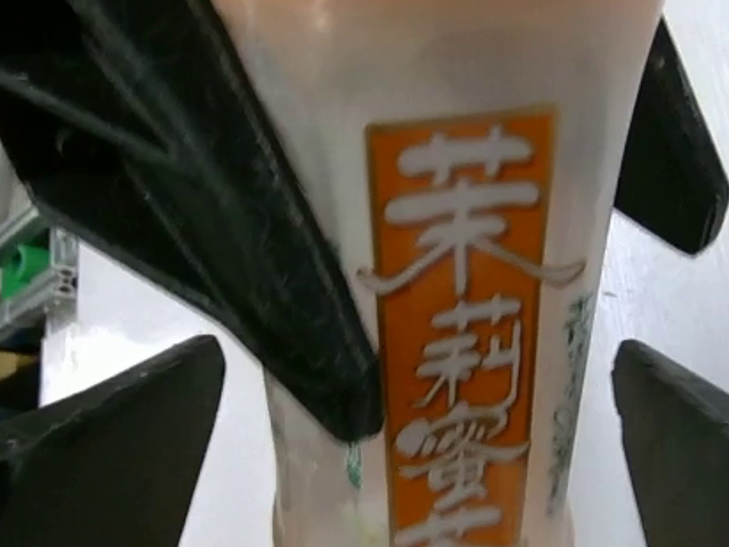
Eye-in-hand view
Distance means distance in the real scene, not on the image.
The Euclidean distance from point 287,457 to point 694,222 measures 7 centimetres.
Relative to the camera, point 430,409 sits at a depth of 8 centimetres.
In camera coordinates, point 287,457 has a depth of 11 centimetres.
